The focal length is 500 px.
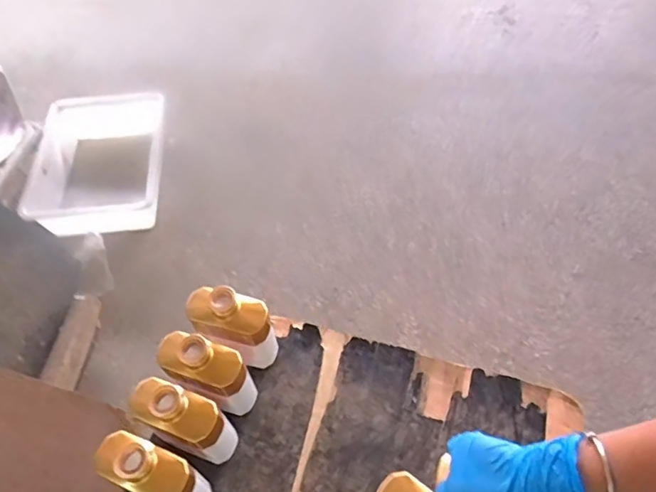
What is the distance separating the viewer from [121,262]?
142.6 cm

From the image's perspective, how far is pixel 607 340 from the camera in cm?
131.2

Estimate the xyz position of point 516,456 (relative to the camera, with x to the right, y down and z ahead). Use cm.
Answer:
(15.8, 17.7, 42.3)

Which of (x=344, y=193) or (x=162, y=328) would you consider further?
(x=344, y=193)

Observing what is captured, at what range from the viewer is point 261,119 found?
5.934 feet

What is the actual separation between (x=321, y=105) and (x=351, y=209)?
51.6 cm

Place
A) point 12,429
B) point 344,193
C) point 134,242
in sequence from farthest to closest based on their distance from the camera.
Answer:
1. point 344,193
2. point 134,242
3. point 12,429

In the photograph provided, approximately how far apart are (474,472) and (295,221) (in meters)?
1.161

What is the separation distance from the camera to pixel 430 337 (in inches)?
51.69

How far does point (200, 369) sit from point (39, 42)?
7.383 ft

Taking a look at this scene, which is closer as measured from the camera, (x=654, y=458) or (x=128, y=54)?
(x=654, y=458)

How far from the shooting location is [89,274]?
4.581 ft

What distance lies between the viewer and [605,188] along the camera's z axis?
1.614 metres

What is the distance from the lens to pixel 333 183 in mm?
1614

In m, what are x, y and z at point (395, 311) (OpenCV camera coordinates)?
(0.180, 0.174, 1.350)

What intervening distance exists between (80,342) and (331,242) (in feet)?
2.325

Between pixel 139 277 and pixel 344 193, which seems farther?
pixel 344 193

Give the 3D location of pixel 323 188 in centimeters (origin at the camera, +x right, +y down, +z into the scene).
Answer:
(-1.5, -18.4, 160.5)

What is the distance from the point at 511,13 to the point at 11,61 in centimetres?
210.9

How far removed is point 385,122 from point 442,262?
1.960 feet

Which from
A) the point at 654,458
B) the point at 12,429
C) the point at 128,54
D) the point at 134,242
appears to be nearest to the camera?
the point at 654,458

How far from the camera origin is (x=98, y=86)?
215.8 centimetres

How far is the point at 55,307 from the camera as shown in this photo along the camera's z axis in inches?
49.19
